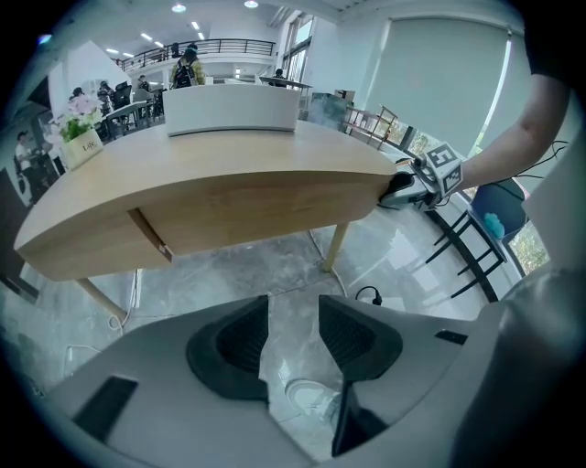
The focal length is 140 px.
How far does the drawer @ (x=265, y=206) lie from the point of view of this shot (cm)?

Roughly 17.0 cm from the viewpoint.

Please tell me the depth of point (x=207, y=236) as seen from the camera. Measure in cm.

About 16.8 cm from the camera.

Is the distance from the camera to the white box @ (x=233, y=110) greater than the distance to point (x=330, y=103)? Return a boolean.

false

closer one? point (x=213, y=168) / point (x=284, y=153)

It looks like point (x=213, y=168) is nearer.

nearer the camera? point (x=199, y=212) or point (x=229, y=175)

Point (x=229, y=175) is closest.

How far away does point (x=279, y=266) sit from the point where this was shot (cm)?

Point (x=279, y=266) sits about 55.5 cm away.

